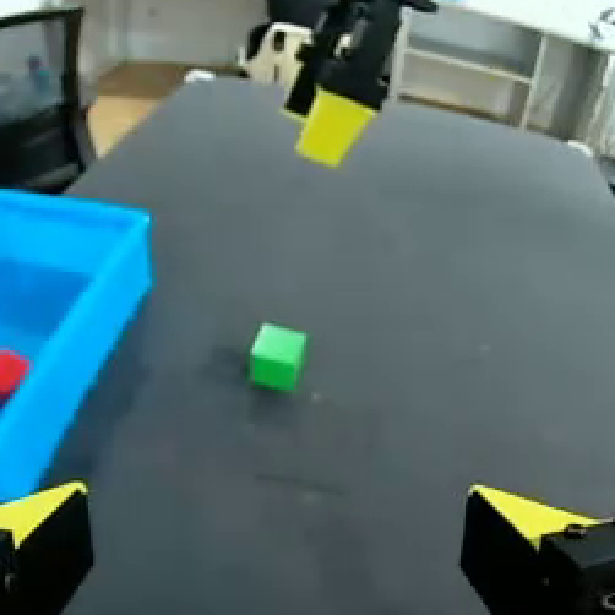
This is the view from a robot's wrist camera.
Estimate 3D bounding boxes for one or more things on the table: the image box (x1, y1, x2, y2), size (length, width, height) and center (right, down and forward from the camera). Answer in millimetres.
green cube: [247, 323, 306, 392]; [33, 30, 30]; [-20, 37, 353] mm

